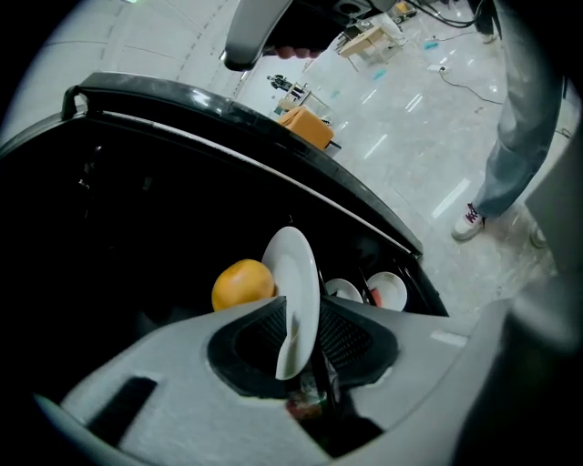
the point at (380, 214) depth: 26.0 cm.
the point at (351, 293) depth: 29.0 cm.
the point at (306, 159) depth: 16.7 cm.
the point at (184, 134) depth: 11.0 cm.
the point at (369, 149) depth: 90.1 cm.
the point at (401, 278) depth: 35.8 cm.
